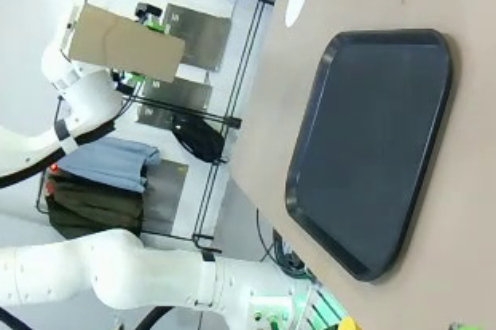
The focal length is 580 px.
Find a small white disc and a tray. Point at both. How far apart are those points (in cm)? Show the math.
Small white disc: at (294, 0), depth ≈ 104.5 cm
Tray: at (378, 150), depth ≈ 62.3 cm
Offset in the image plane ≈ 31.7 cm
Depth offset = 104.5 - 62.3 = 42.2 cm
Distance = sqrt(offset in the image plane^2 + depth offset^2) = sqrt(31.7^2 + 42.2^2) = 52.8 cm
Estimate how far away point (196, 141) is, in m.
4.23
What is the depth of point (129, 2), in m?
4.15
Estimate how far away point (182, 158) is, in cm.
450.0
